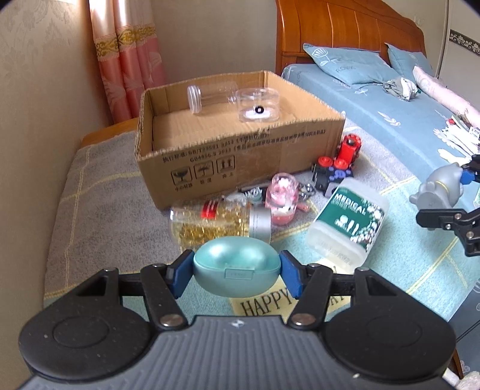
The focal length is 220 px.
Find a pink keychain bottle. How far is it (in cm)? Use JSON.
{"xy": [282, 191], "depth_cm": 21.3}
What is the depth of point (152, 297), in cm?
7.0
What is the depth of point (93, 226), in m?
0.24
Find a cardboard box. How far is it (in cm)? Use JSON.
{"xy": [189, 156], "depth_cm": 21.2}
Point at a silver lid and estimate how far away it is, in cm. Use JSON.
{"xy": [260, 215], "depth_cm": 19.6}
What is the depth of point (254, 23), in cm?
105.2
